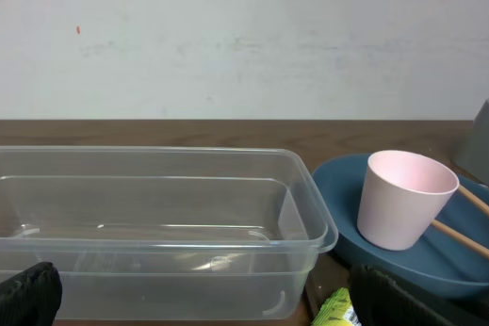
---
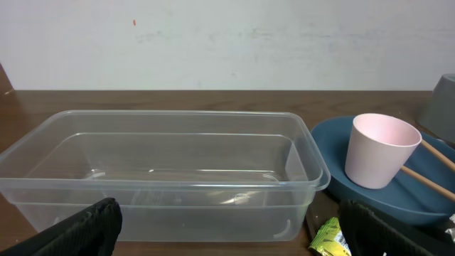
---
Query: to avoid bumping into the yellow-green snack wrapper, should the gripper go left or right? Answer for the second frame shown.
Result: left
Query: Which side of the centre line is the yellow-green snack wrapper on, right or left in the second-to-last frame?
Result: right
